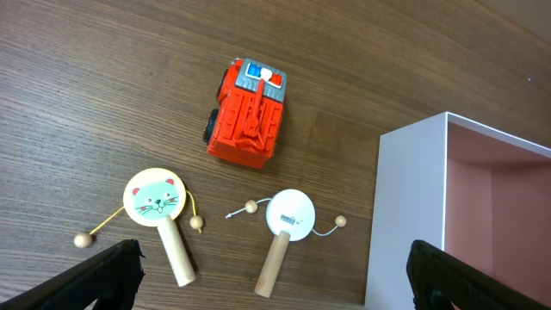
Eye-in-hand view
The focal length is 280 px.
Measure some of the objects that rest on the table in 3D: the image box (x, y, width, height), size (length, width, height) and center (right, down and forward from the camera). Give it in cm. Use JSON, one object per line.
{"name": "red toy truck", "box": [203, 59, 84, 109], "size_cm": [8.2, 5.3, 7.4], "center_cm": [-2.9, -3.3, 24.6]}
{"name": "wooden rattle drum", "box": [74, 168, 129, 119], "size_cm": [9.5, 8.0, 1.8], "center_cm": [-10.1, 5.4, 23.5]}
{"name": "wooden rattle drum", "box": [254, 189, 92, 109], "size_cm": [10.5, 6.3, 1.6], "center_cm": [0.8, 7.3, 26.8]}

